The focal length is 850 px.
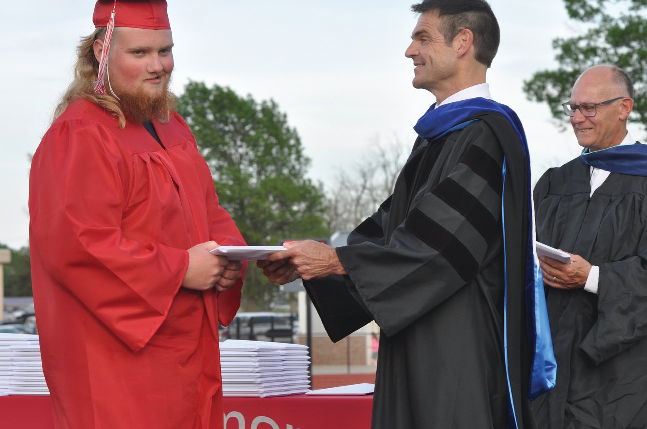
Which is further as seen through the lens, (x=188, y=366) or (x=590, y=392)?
(x=590, y=392)

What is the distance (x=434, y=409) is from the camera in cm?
296

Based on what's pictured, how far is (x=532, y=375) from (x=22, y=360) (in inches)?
92.6

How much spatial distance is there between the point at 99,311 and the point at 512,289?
145cm

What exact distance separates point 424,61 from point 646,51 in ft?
55.1

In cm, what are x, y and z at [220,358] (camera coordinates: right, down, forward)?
(-45, 64, 374)

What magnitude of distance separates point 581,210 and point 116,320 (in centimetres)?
238

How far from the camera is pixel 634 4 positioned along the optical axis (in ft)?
63.3

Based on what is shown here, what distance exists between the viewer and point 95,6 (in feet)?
10.1

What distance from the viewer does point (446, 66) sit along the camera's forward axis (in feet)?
10.7

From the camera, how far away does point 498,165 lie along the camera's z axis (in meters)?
3.05

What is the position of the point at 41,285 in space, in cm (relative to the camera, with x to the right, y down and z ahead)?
(-96, 24, 286)

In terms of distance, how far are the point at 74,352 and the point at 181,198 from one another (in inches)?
25.6

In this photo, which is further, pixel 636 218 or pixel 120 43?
pixel 636 218

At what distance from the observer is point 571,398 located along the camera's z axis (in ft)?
12.8

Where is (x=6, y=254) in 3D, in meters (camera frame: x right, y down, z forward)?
(-13.39, 1.71, 35.60)

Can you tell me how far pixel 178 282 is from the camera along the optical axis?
112 inches

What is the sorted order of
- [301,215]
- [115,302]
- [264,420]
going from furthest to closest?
[301,215]
[264,420]
[115,302]

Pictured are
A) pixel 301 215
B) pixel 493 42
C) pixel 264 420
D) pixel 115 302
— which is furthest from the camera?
pixel 301 215

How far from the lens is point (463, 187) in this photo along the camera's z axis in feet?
9.80

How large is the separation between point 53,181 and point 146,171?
12.7 inches

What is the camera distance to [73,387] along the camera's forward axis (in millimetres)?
2790
